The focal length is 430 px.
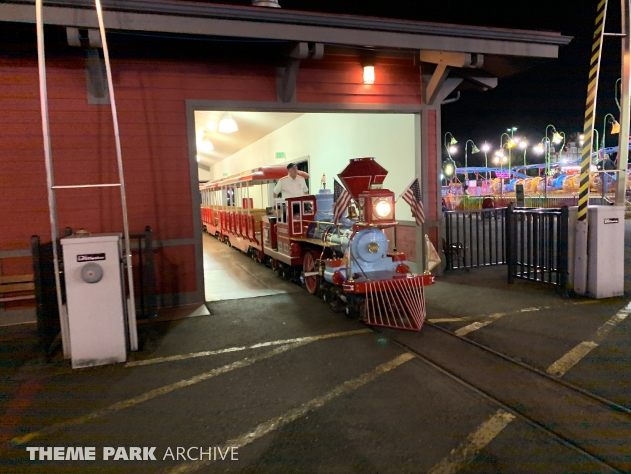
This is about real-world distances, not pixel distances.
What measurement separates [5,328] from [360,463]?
6.36 metres

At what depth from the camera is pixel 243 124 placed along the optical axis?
17.2m

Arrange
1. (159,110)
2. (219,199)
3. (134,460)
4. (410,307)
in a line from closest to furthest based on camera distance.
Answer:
1. (134,460)
2. (410,307)
3. (159,110)
4. (219,199)

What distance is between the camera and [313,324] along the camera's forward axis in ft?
21.3

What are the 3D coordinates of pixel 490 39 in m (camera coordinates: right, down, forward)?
(3.23, -3.63, 7.88)

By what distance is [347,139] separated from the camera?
12.7 meters

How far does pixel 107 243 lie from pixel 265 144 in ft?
50.7

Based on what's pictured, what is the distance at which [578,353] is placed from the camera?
195 inches

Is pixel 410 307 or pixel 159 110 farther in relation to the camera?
pixel 159 110

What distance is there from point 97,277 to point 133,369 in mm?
1170

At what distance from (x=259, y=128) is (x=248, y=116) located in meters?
2.11

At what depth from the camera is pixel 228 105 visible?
788 centimetres

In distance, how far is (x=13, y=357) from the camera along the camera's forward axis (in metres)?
5.50

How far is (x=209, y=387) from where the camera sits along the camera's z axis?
4.49 m

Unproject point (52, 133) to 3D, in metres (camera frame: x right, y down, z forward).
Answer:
(-4.32, -1.70, 7.01)

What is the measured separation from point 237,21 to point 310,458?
6.10m

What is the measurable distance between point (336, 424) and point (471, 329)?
309 centimetres

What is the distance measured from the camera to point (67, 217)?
7211mm

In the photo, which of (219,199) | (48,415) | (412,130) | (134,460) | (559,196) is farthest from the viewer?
(559,196)

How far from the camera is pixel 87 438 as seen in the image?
11.9 ft

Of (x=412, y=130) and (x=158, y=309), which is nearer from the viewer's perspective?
(x=158, y=309)

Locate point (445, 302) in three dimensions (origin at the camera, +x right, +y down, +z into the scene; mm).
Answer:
(2285, 1140, 7488)

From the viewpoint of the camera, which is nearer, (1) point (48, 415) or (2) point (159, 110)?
(1) point (48, 415)
